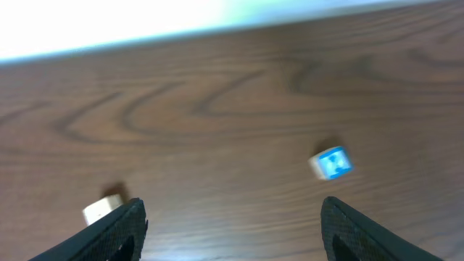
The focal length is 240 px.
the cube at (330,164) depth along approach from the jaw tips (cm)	16.2
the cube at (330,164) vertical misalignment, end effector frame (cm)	down: 8.0
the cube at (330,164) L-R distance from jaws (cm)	right: 11.7
